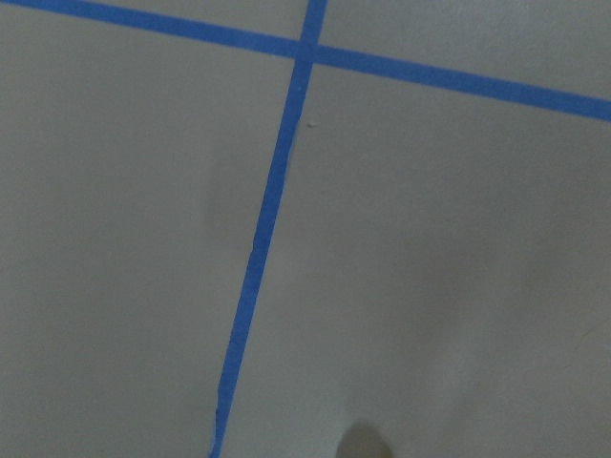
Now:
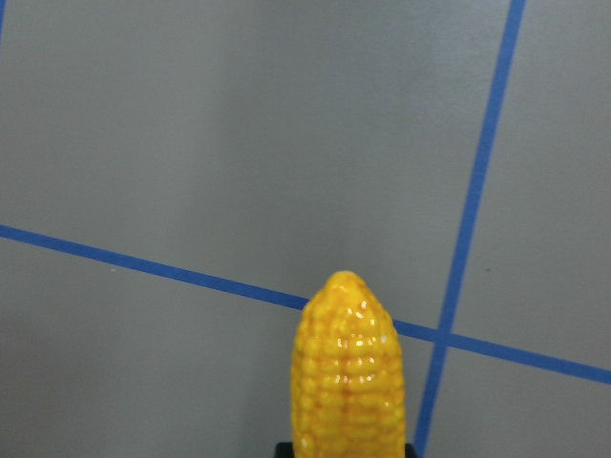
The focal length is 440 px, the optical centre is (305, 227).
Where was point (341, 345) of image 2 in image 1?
out of view
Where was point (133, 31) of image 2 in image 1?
out of view
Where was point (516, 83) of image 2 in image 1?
out of view
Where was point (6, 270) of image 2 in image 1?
out of view
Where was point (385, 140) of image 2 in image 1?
out of view
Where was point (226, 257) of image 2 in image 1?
out of view
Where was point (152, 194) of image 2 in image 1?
out of view
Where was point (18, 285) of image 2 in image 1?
out of view
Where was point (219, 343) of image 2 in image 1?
out of view
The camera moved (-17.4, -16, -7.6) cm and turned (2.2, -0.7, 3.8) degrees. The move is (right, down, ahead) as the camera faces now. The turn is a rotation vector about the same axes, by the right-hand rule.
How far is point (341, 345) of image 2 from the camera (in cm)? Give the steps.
In image 1: out of view, so can't triangulate
Estimated depth ≈ 14.6 cm
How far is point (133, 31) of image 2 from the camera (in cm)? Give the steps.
In image 1: out of view, so can't triangulate
Estimated depth ≈ 34.8 cm
